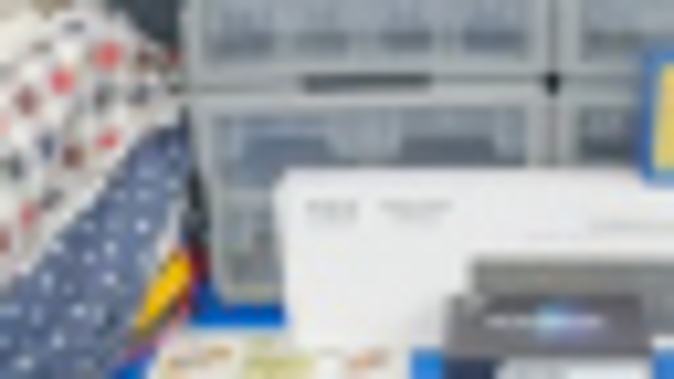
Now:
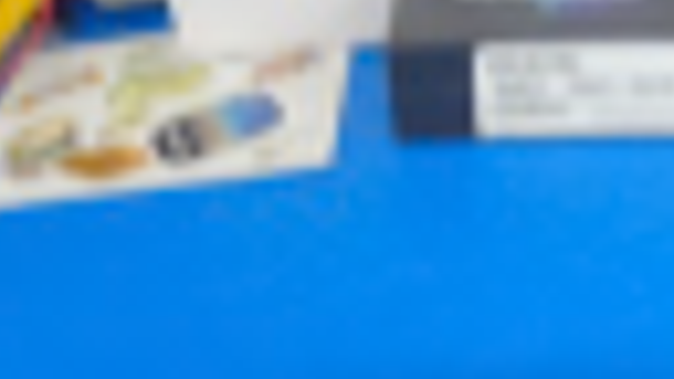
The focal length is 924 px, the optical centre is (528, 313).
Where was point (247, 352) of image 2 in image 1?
out of view
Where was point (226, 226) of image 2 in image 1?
out of view
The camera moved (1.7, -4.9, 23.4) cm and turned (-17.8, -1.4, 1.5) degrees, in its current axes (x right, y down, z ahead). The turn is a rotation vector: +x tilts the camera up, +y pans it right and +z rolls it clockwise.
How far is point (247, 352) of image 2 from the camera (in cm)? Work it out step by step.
Same point in image 1: out of view, so can't triangulate
Depth by eye ≈ 32.6 cm
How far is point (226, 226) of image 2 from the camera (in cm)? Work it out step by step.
Same point in image 1: out of view, so can't triangulate
Depth by eye ≈ 37.6 cm
